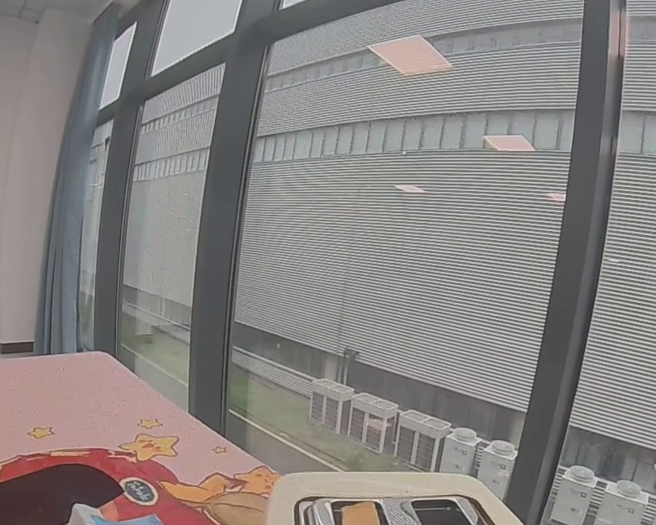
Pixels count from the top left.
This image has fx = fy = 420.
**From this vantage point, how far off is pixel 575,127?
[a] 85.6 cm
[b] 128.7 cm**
[a]

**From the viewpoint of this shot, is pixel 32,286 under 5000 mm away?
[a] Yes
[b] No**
[a]

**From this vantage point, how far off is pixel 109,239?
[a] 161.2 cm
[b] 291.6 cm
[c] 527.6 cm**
[b]

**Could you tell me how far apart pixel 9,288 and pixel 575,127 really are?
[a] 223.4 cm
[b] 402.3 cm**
[b]

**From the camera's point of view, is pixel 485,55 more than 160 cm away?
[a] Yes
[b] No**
[b]

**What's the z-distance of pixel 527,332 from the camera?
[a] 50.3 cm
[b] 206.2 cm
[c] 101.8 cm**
[c]

